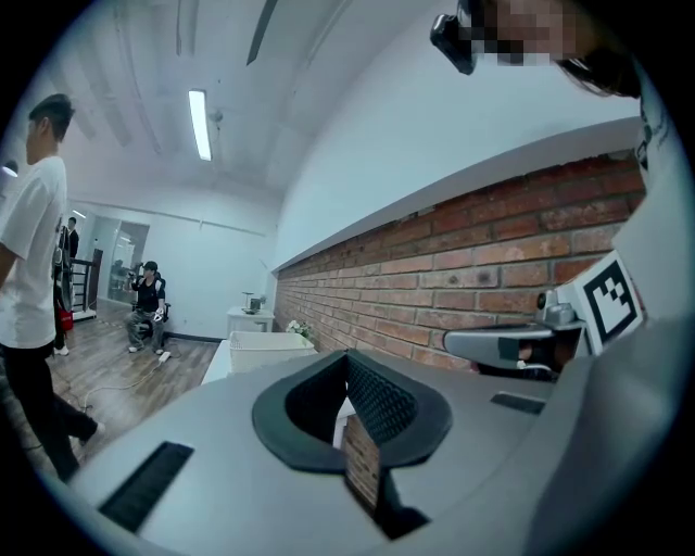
**So how far is the basket at 263,343 from the surface at 256,222, in m?**
2.88

**Let me know the depth of the basket at 263,343. Measure in m.**
0.77

**Estimate the camera's range to the surface at 310,307. Measure in m.**
1.30

**Estimate the distance from the camera to the surface at 377,133. Measure in m.**
0.60

**Depth-wise, how much farther is the surface at 256,222 than the surface at 210,328, in m?**
0.56

**Tell me how far into the scene the surface at 358,277 sits, measured from the camera. Measure in m.**
0.81

